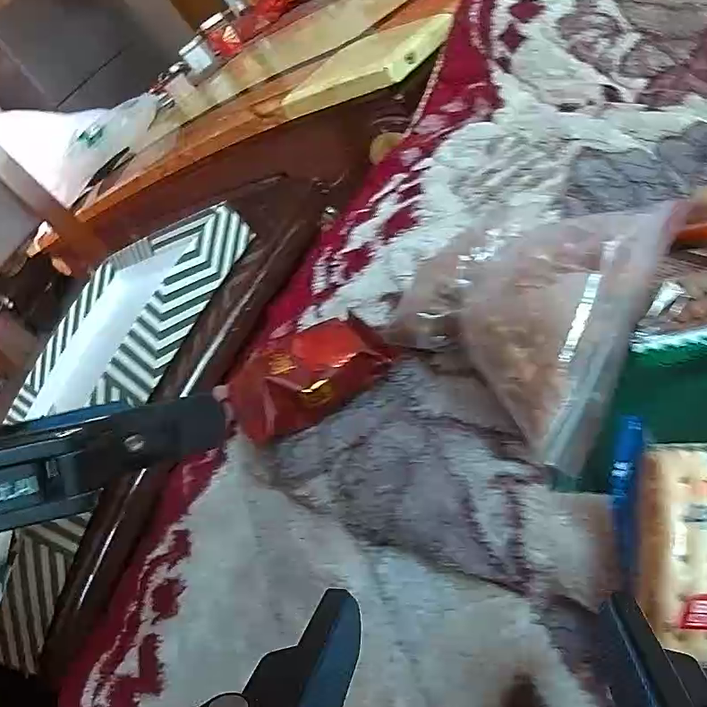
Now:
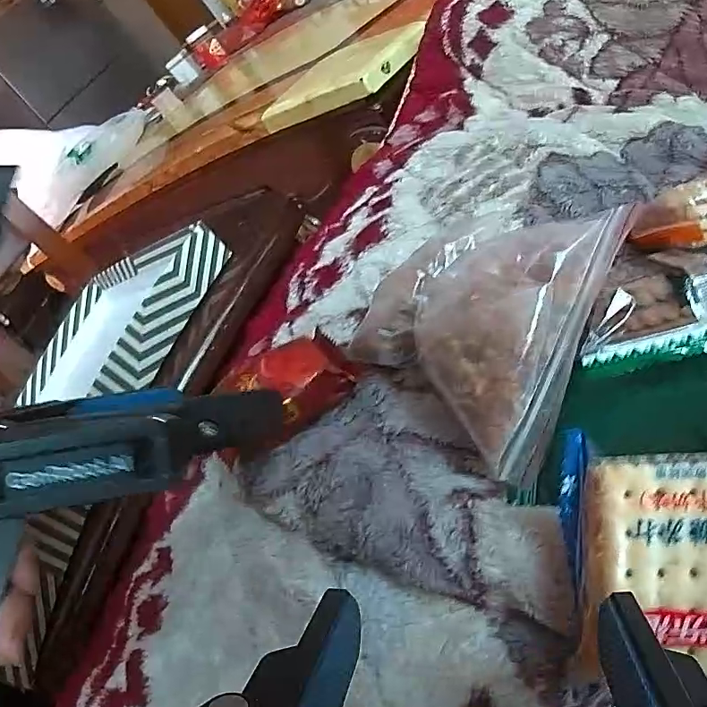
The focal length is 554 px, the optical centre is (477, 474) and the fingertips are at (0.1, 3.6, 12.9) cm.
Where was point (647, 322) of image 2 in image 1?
[695, 314]
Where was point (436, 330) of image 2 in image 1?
[481, 315]
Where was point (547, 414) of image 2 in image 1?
[597, 401]
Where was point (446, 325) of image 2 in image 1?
[492, 310]
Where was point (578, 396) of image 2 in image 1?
[627, 385]
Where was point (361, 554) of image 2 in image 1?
[398, 538]
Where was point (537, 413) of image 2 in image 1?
[586, 400]
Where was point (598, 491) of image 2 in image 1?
[654, 477]
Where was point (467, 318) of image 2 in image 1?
[514, 304]
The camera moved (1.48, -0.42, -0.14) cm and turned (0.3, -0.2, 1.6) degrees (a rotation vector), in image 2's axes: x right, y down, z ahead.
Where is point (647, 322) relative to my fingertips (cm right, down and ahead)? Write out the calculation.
Same point in image 1: (695, 314)
Lens distortion: too large to triangulate
Depth ≈ 15.1 cm
Right of the camera ≈ 4.9 cm
Down from the camera ≈ -4.4 cm
From the fingertips = (right, down, depth) - fingertips = (4.9, -4.4, 15.1) - (0.1, 3.6, 12.9) = (4.8, -8.0, 2.2) cm
Between the fingers? no
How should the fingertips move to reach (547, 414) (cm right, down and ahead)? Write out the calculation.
Same point in image 1: (597, 401)
Lens distortion: small
Without the rotation = (597, 401) rotated by (-0.3, 0.2, -1.6) degrees = (597, 401)
Disparity in x = 597 - 547 = 50 px
Pixels from centre = 597 - 477 = 120 px
Depth = (focal length * move right - pixels from centre * move ahead) / disparity = (554 * 1.48 - 120 * (-0.14)) / 50 = (819.92 - (-16.8)) / 50 = 836.72 / 50 = 16.7 cm
Right of the camera = (x - centre x) * depth / focal length = (547 - 477) * 16.7 / 554 = 2.1 cm
Down from the camera = (y - centre y) * depth / focal length = (414 - 474) * 16.7 / 554 = -1.8 cm
From the fingertips = (right, down, depth) - fingertips = (2.1, -1.8, 16.7) - (0.1, 3.6, 12.9) = (2.0, -5.4, 3.8) cm
Between the fingers? no
